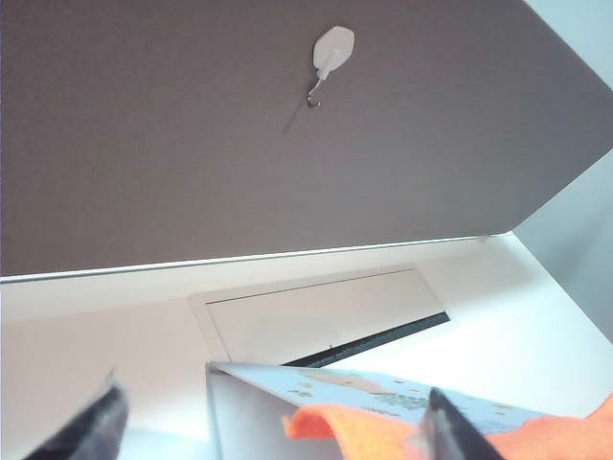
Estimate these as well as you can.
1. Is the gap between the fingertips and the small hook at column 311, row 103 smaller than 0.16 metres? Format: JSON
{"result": false}
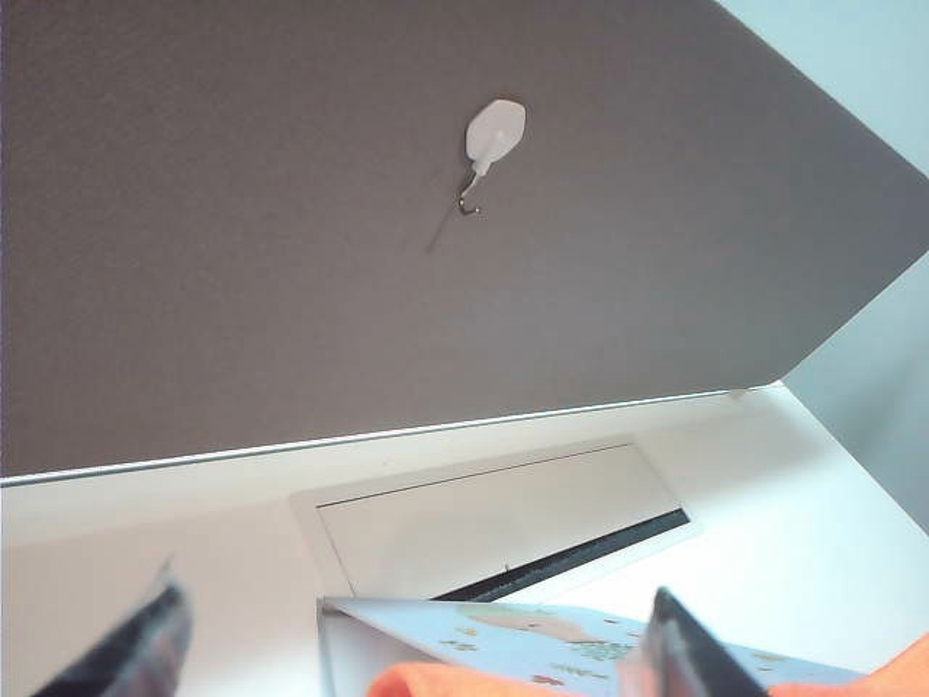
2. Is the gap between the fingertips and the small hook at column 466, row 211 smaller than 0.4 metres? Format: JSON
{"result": true}
